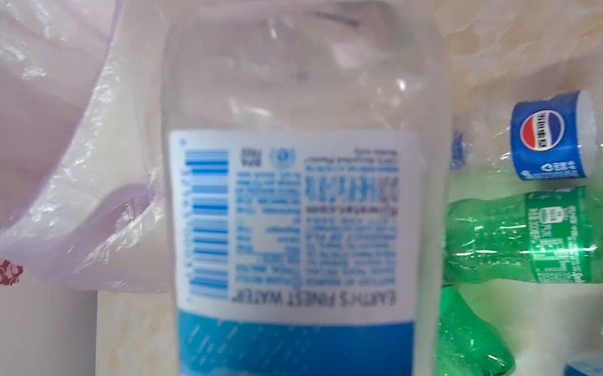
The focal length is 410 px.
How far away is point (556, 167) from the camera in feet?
0.933

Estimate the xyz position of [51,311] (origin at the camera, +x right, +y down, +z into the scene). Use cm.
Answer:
(-44.4, 20.7, 72.0)

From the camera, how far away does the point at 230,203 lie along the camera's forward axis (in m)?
0.066

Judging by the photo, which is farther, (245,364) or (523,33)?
(523,33)

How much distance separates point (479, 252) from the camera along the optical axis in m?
0.301

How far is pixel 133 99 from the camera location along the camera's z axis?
0.183 metres

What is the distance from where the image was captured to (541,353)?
0.308 m

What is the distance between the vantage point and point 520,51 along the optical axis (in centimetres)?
36.1

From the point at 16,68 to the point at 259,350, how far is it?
0.390m

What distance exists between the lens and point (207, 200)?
67mm

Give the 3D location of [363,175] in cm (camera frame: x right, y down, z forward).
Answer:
(0.9, -0.2, 6.3)

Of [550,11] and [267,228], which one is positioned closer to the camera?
[267,228]

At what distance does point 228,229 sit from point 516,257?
0.892 ft

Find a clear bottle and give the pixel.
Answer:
(296,237)

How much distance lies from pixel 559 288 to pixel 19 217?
0.353 metres

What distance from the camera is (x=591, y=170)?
276mm

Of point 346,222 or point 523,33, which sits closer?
point 346,222

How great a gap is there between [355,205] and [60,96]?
397mm
